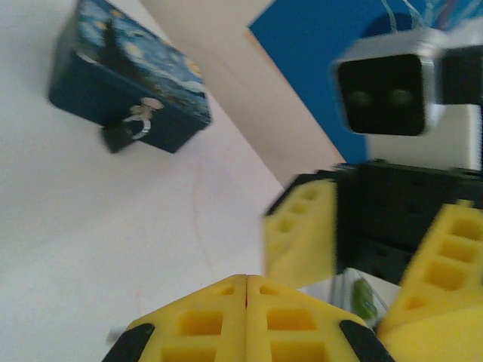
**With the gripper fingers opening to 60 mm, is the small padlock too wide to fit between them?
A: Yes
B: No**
B: No

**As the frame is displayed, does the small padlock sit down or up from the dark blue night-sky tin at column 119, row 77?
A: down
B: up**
A: down

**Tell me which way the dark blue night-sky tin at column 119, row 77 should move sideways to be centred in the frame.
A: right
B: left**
A: right

